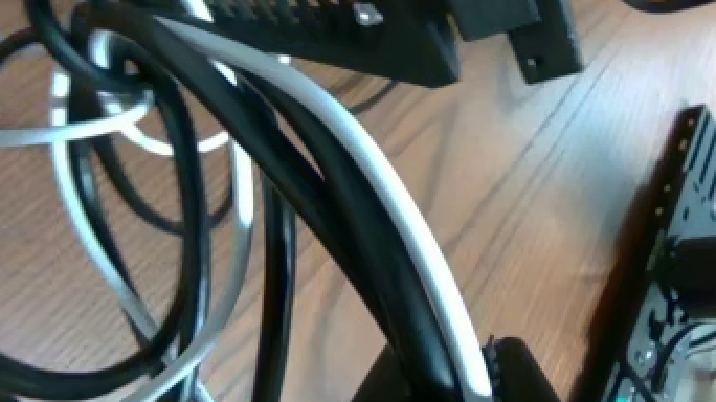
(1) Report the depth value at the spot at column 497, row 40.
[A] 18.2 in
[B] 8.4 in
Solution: [A] 18.2 in
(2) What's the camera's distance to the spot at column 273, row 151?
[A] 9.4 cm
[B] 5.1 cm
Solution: [A] 9.4 cm
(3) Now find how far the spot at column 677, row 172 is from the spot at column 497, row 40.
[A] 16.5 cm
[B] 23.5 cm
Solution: [B] 23.5 cm
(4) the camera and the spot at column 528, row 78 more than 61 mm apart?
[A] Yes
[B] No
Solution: [A] Yes
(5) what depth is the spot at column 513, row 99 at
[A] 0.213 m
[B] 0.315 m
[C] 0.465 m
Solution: [C] 0.465 m
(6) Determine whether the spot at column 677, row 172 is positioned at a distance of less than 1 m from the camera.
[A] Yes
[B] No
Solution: [A] Yes
